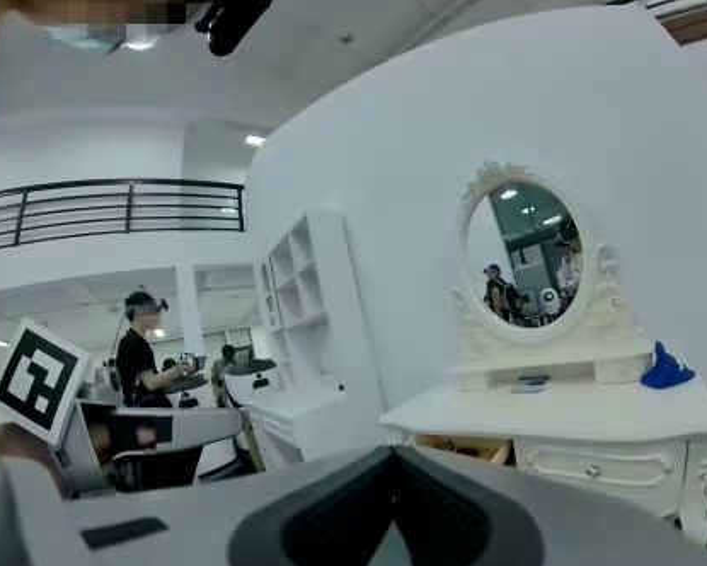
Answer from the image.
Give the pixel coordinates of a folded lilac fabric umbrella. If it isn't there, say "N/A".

N/A

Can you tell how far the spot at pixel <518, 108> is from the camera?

79.9 centimetres.

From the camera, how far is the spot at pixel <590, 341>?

61.6 centimetres.

